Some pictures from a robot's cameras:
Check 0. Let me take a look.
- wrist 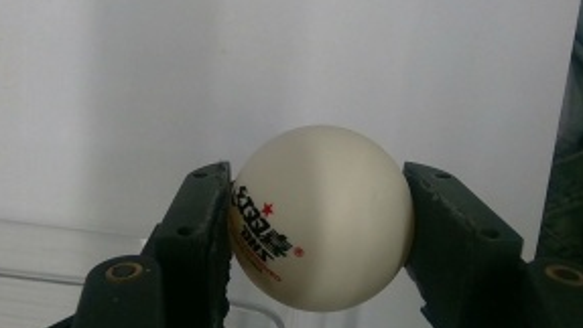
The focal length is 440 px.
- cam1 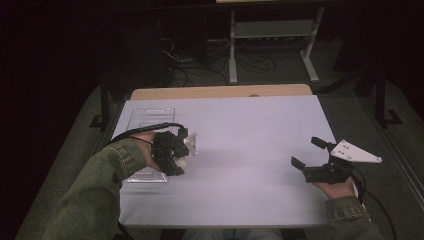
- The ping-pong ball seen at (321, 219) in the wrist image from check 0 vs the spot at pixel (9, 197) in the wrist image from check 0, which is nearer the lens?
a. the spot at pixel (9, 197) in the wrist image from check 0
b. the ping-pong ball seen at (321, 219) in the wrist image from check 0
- b
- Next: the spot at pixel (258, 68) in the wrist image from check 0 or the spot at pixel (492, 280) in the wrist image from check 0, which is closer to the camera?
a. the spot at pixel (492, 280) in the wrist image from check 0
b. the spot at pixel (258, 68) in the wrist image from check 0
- a
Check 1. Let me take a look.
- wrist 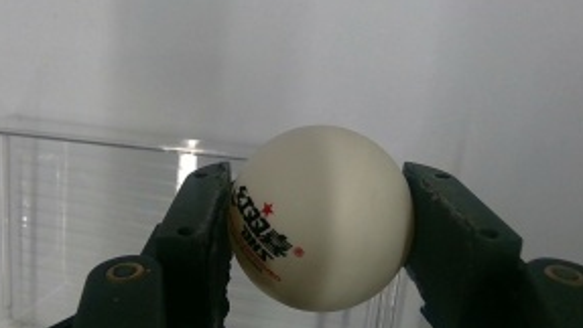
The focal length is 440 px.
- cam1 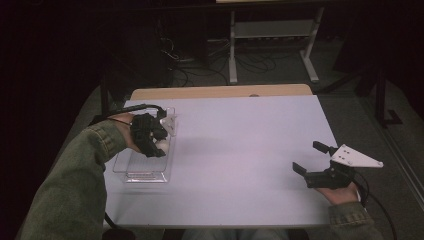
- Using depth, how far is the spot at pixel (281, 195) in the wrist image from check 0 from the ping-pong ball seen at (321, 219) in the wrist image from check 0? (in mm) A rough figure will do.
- 8 millimetres
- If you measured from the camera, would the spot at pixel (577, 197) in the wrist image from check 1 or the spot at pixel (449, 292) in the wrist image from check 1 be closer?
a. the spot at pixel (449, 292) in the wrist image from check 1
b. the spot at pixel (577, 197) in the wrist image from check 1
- a
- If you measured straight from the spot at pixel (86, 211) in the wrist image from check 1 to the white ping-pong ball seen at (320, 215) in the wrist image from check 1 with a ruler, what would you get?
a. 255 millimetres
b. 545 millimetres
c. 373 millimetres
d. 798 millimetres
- a
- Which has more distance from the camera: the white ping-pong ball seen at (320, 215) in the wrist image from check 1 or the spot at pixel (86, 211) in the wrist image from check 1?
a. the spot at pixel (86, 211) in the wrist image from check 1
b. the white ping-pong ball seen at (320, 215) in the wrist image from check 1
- a
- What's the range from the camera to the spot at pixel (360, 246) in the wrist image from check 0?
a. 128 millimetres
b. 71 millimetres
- b
